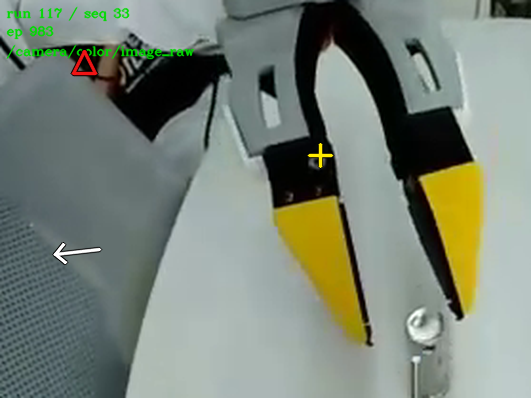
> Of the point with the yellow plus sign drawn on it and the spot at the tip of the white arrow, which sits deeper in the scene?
The spot at the tip of the white arrow
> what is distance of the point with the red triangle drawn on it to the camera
~84.8 cm
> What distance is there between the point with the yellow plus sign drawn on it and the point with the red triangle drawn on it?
~90.7 cm
